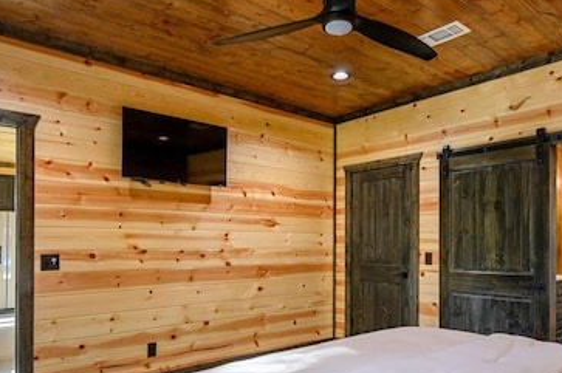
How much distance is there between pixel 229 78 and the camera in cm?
427

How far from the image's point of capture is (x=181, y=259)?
399cm

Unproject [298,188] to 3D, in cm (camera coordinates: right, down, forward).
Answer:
(18, 3, 499)

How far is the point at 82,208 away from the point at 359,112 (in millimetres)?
3036

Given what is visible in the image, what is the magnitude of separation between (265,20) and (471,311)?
2871 millimetres

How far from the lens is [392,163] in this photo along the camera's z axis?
470 centimetres

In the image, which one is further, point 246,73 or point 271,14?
point 246,73

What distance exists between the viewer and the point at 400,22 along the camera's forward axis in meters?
3.22

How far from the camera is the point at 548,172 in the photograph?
3590mm

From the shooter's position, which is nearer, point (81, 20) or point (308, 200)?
point (81, 20)

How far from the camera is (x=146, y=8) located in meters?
3.05

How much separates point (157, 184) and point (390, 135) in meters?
2.39

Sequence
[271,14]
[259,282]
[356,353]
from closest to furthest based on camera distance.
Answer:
[356,353] → [271,14] → [259,282]

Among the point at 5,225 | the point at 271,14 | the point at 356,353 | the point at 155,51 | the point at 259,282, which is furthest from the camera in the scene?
the point at 5,225

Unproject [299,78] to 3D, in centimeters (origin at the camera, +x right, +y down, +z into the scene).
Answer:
(17, -94, 424)

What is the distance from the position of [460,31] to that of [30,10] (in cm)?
286

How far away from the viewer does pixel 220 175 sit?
4231 mm

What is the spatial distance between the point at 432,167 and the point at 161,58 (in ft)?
8.48

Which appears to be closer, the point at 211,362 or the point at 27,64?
the point at 27,64

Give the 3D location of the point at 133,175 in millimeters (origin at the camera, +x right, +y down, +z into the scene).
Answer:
(-1179, -73, 3724)

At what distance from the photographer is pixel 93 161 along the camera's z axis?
3590 mm

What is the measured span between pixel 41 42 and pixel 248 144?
193cm

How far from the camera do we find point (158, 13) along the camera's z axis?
3106 mm
